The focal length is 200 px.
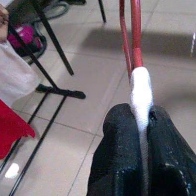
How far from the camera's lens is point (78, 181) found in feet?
3.069

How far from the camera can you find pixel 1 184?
41.05 inches

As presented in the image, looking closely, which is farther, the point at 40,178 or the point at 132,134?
the point at 40,178

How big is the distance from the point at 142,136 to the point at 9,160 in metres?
1.183

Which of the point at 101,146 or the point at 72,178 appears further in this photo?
the point at 72,178

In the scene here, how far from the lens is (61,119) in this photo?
1.156 m

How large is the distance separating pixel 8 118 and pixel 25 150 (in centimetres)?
32.8

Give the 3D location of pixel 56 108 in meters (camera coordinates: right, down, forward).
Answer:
(-0.243, 0.062, 1.217)

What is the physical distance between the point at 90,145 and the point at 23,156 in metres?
0.372

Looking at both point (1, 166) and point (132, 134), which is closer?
point (132, 134)

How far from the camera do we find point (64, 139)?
3.533ft

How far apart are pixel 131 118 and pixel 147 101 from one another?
12 mm

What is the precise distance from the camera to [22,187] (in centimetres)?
100.0

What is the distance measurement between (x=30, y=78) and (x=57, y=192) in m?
0.545

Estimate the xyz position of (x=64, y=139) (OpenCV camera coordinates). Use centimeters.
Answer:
(-17.8, 22.1, 107.9)

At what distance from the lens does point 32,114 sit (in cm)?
122.9

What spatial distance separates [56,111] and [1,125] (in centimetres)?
35.6

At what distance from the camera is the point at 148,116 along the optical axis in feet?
0.252

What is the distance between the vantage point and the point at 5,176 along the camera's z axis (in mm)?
1058

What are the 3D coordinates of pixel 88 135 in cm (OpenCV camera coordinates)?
(-4.5, 19.7, 104.8)

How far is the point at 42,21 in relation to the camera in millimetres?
1000
